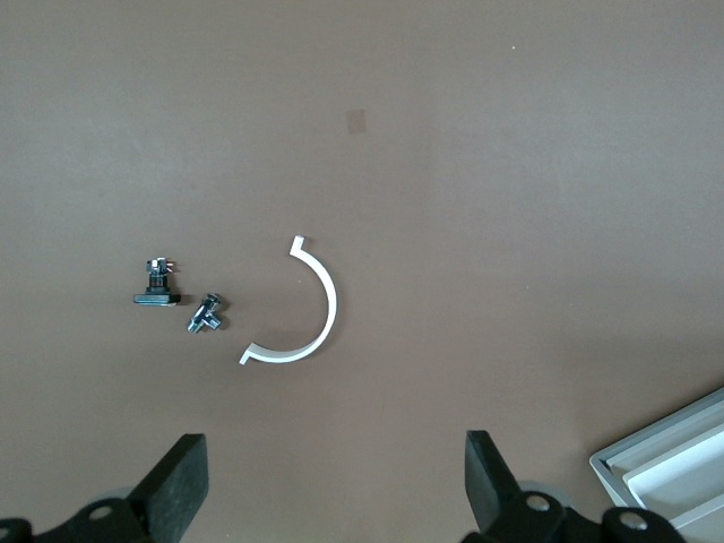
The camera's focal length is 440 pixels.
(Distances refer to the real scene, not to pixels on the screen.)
[request] how far is it the point at (662, 100) to the point at (653, 375)
[reply] About 14.1 in
[request] Let me know the depth of the point at (490, 412).
[reply] About 24.2 in
[request] Are the camera and the point at (653, 375) more than 40 in apart? Return a boolean.
[reply] False
